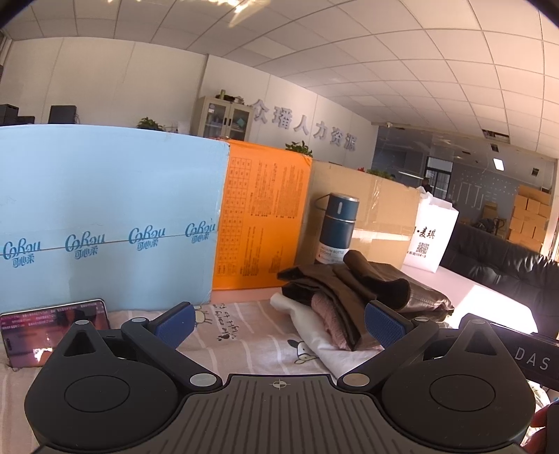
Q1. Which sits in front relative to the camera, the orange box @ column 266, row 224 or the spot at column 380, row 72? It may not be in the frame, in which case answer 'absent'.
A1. The orange box @ column 266, row 224.

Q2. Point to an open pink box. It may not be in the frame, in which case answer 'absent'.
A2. absent

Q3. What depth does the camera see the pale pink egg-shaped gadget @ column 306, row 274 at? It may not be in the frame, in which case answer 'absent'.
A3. absent

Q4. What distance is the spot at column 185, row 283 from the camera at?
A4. 37.7 centimetres.

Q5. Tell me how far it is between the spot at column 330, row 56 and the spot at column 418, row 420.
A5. 373.2 centimetres.

